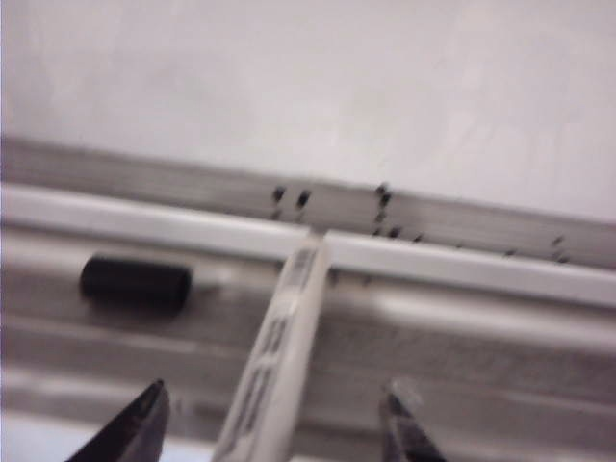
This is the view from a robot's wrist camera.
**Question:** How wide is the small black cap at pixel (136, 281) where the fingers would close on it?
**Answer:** 1.7 centimeters.

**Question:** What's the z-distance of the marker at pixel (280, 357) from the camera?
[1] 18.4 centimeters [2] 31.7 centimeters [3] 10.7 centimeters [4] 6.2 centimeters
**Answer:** [3] 10.7 centimeters

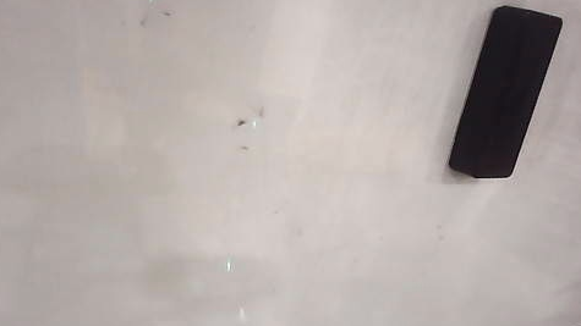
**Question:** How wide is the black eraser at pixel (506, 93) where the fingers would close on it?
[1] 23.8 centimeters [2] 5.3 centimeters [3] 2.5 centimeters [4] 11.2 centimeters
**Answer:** [2] 5.3 centimeters

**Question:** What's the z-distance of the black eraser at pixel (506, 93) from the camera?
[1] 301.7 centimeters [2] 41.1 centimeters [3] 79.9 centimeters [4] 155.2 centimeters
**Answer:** [2] 41.1 centimeters

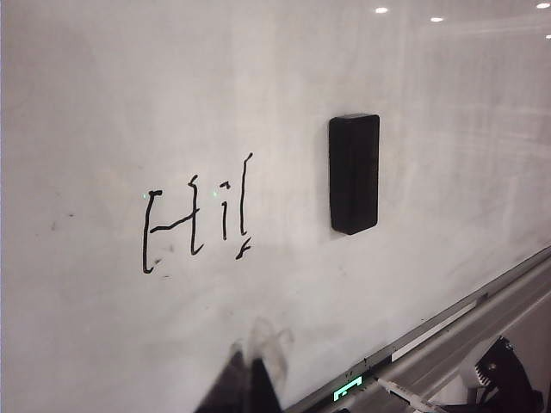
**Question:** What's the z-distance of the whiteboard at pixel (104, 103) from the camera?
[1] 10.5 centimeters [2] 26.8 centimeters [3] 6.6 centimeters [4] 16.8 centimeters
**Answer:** [2] 26.8 centimeters

